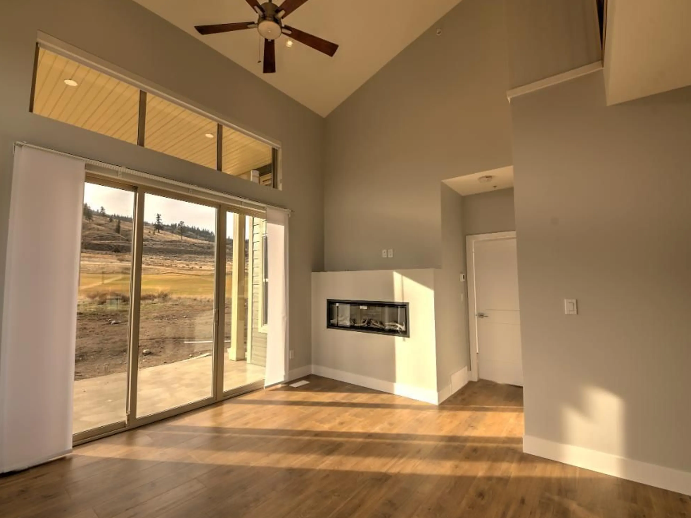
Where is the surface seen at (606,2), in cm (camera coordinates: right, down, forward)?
(155, -153, 211)

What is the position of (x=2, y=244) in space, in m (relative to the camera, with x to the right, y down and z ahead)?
(-2.68, -0.12, 2.57)

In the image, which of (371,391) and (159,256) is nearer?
(159,256)

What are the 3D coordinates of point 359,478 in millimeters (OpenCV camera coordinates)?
(99, 1618, 2507)

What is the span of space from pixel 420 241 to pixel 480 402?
210 cm

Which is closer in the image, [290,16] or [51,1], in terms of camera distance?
[51,1]

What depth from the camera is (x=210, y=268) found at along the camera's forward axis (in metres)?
4.03

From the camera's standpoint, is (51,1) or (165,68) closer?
(51,1)

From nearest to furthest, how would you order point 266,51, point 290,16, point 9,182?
point 9,182 → point 266,51 → point 290,16

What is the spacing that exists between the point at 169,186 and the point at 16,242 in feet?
4.57

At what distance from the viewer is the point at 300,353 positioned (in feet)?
16.9

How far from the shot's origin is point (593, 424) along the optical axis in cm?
263

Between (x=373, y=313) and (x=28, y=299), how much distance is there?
11.8 feet

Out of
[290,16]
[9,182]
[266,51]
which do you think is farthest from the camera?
[290,16]

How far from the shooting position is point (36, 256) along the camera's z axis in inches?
103

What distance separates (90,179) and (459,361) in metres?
4.77

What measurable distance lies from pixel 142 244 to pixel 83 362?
3.94 feet

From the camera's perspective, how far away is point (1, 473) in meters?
2.44

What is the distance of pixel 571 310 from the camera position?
275cm

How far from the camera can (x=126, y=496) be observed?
2248mm

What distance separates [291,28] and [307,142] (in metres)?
2.60

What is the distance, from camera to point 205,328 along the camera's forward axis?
3.93 metres

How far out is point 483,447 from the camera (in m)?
2.99
